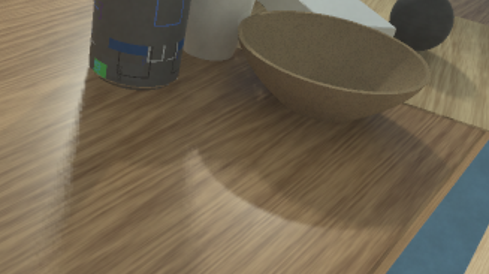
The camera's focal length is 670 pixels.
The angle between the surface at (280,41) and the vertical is 41°.
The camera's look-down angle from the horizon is 29°.
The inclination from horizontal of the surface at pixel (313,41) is 49°.
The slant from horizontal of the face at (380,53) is 55°.
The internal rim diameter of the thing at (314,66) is 13.2cm.
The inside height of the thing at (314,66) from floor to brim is 3.9cm.
